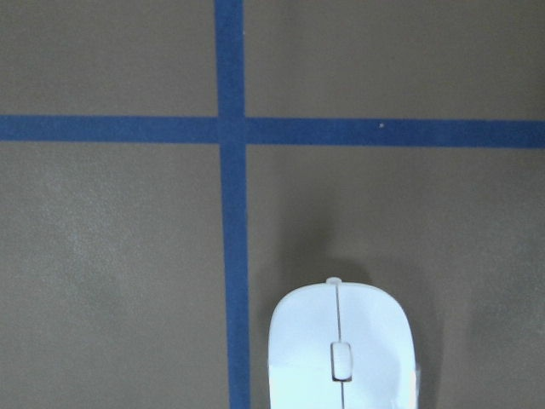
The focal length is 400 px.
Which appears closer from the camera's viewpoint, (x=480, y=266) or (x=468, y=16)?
(x=468, y=16)

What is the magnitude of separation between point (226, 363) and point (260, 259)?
0.056 m

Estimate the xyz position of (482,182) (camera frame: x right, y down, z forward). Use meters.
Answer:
(0.080, -0.009, 0.150)

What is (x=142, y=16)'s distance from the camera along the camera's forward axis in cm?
14.0

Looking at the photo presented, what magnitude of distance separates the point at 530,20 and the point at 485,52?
1.7cm

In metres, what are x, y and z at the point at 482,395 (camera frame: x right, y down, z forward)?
(0.095, 0.086, 0.178)

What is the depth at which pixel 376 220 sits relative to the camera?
15.7cm

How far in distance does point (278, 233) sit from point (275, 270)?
0.017 metres

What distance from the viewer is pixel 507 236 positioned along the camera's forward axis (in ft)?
0.511

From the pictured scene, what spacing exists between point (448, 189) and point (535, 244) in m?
0.043

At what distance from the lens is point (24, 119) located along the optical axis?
6.07 inches

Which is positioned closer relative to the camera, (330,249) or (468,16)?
(468,16)

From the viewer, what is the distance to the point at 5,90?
0.151 metres

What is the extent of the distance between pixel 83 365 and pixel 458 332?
17.3 centimetres

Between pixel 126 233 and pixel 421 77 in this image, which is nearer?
pixel 421 77

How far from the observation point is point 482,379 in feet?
0.578

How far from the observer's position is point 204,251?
0.167 m

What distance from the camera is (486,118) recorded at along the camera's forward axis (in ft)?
0.468

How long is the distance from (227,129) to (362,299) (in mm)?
83

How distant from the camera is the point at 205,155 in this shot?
0.505 ft

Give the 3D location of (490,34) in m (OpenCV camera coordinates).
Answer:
(0.074, -0.058, 0.134)
